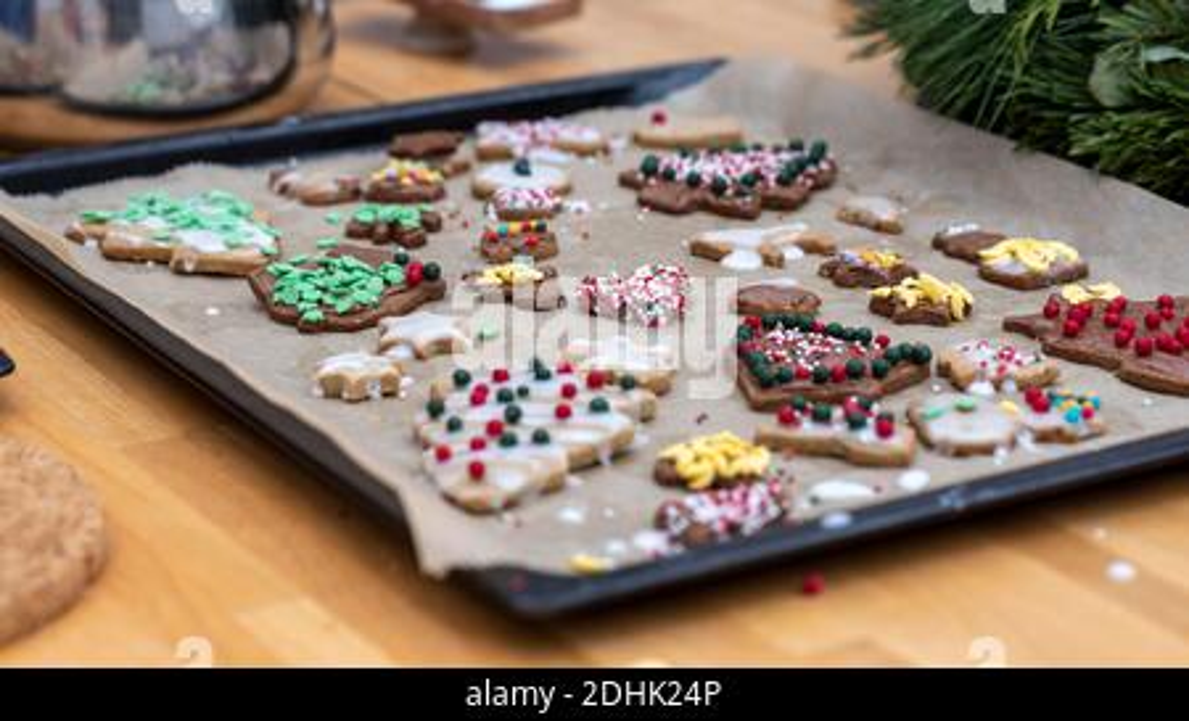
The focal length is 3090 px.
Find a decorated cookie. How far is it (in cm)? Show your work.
Position in the image: (524, 431)
Edges: (426, 452), (653, 402)
Size in pixels = √((653 - 426)² + (452 - 402)²) = 232 px
Actual size ≈ 8.5 cm
Depth = focal length × actual size / size in pixels = 3090 × 8.5 / 232 = 113.2 cm
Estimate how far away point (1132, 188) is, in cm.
136.1
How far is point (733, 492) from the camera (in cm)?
109.0
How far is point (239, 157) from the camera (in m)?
1.45
